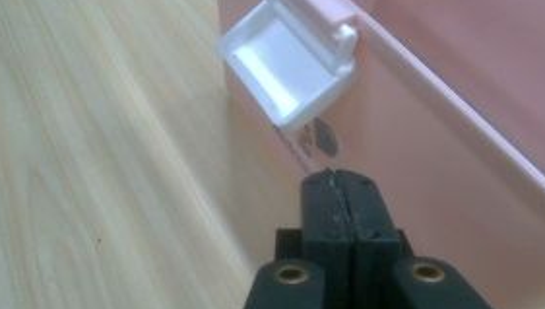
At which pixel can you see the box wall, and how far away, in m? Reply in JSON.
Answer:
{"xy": [468, 138], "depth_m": 0.101}

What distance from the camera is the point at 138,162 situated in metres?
0.247

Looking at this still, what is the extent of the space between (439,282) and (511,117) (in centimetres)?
23.7

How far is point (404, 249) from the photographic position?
0.078 meters

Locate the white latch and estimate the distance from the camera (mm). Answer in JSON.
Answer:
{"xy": [293, 65], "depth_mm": 140}

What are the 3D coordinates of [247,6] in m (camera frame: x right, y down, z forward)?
(-0.011, -0.064, 0.189)

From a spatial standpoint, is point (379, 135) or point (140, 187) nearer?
point (379, 135)

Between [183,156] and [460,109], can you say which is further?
[183,156]

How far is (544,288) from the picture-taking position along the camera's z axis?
0.357ft

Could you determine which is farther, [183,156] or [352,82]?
[183,156]

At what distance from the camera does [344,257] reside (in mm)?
73

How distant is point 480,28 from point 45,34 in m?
0.295

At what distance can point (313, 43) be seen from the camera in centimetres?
13.4

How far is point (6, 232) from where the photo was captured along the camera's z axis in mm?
218

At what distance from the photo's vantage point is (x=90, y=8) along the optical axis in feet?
1.086

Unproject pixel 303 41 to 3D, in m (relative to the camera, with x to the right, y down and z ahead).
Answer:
(0.010, -0.036, 0.137)

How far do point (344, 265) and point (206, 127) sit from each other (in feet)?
0.662

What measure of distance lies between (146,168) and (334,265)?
7.48 inches

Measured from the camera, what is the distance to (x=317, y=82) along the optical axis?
0.435 ft
